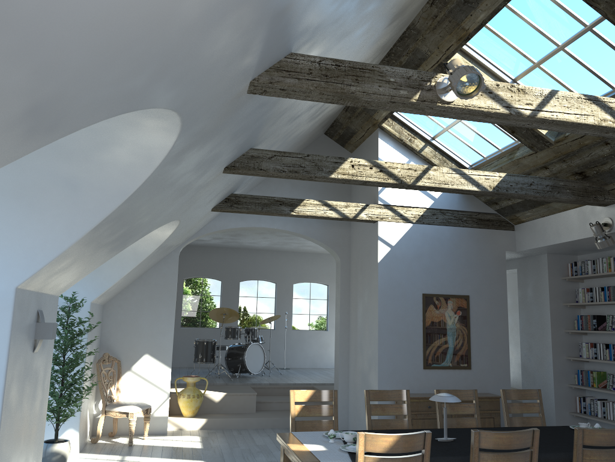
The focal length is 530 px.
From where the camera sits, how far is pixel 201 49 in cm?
236

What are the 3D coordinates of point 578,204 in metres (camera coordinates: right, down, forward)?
(3.46, -0.33, 6.79)

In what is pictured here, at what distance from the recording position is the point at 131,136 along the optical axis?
3.22 meters

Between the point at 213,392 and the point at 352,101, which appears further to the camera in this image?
the point at 213,392

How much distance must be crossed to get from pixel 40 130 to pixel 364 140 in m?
6.83

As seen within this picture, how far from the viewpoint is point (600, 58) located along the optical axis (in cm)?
510

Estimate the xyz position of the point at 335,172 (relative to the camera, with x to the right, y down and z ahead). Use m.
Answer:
(0.29, -0.60, 5.47)

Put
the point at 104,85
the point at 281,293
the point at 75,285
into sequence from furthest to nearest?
the point at 281,293, the point at 75,285, the point at 104,85

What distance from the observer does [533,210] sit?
7481mm

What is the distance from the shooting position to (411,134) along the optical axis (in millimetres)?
7845

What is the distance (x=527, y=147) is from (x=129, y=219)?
183 inches

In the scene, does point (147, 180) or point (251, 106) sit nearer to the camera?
point (147, 180)

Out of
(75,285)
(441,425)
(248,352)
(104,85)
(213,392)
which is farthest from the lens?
(248,352)

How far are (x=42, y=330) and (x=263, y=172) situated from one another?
7.93 feet

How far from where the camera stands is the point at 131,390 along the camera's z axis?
25.2 feet

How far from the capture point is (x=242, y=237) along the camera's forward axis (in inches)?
461

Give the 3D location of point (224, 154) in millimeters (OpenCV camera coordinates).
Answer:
(-725, -667, 4643)

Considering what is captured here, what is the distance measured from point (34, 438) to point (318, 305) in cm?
992

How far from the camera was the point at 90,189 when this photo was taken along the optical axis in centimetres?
355

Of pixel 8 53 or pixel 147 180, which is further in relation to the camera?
pixel 147 180

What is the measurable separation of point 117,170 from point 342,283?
5.63 metres

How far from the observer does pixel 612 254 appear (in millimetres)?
7626

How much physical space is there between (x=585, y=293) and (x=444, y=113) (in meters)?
5.47
